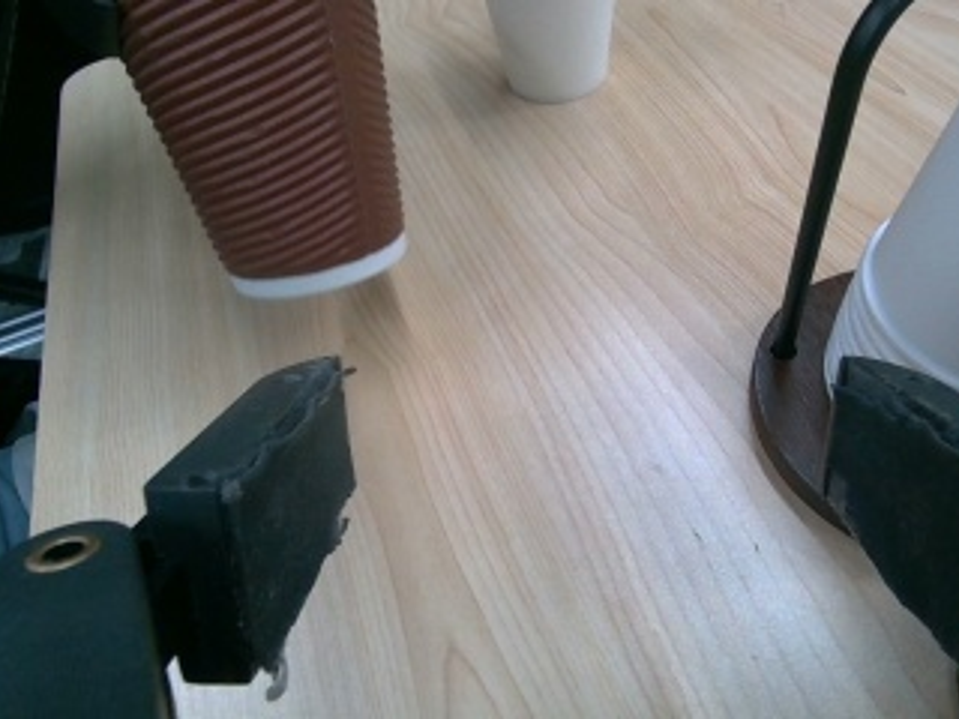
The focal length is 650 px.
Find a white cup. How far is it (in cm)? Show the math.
Location: (552, 31)
Opposite edges: (501, 50), (606, 50)
Apparent size = 606 - 501 = 105 px
Actual size ≈ 5.3 cm
Depth = focal length · actual size / apparent size = 650 · 5.3 / 105 = 32.8 cm
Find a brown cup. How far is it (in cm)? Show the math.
Location: (256, 70)
Opposite edges: (170, 153), (387, 124)
Apparent size = √((387 - 170)² + (153 - 124)²) = 219 px
Actual size ≈ 6.4 cm
Depth = focal length · actual size / apparent size = 650 · 6.4 / 219 = 19.0 cm
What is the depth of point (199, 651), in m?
0.062
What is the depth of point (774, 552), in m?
0.192
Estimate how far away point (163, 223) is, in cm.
31.9
